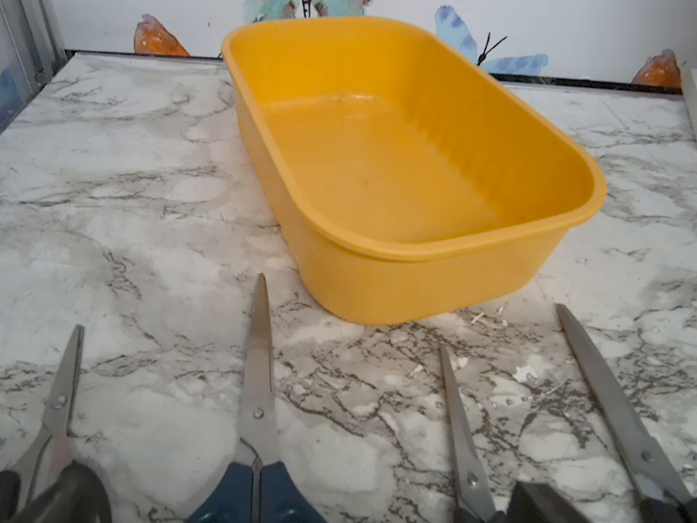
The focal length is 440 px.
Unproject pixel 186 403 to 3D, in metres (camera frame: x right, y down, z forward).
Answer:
(-0.073, 0.059, 0.192)

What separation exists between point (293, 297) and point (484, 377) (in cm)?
10.2

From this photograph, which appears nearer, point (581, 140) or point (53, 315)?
point (53, 315)

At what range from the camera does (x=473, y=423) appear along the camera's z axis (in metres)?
0.210

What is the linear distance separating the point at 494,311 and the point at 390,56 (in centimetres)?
21.9

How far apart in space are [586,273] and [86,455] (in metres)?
0.282

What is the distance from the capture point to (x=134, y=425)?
0.182m

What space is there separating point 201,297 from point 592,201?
0.195 metres

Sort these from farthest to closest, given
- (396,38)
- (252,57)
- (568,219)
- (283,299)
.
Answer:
1. (396,38)
2. (252,57)
3. (283,299)
4. (568,219)

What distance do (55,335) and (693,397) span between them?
311mm

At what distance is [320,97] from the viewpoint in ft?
1.239

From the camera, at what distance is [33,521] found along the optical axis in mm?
68

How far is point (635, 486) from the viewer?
0.202 m

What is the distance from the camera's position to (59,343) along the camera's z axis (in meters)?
0.200

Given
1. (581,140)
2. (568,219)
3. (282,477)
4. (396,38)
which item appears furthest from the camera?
(581,140)

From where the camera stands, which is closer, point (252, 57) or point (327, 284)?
point (327, 284)

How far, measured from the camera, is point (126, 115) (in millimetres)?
339

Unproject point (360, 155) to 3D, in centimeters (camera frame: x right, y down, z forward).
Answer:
(0.8, -7.5, 34.0)

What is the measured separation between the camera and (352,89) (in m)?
0.384

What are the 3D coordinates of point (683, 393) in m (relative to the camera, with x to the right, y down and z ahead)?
(0.161, 0.060, 0.238)

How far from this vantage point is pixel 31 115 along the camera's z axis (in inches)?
12.56

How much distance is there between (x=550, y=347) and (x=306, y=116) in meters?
0.239

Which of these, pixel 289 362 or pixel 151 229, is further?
pixel 151 229
